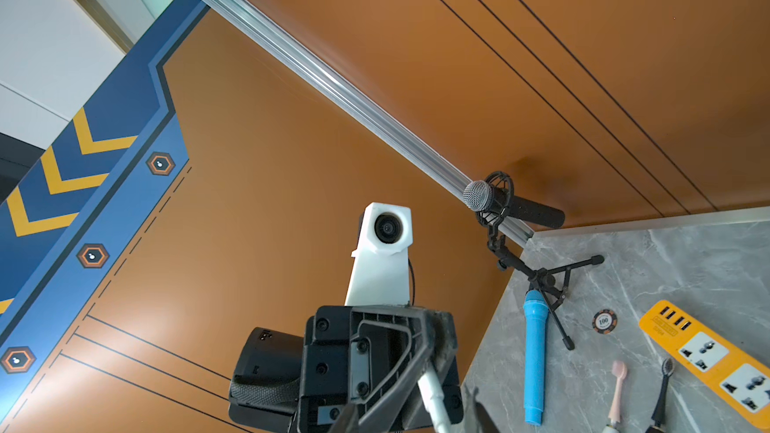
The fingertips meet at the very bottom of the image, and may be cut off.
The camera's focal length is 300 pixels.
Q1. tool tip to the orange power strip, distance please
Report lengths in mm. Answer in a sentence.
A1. The gap between the jaw tips and the orange power strip is about 405 mm.

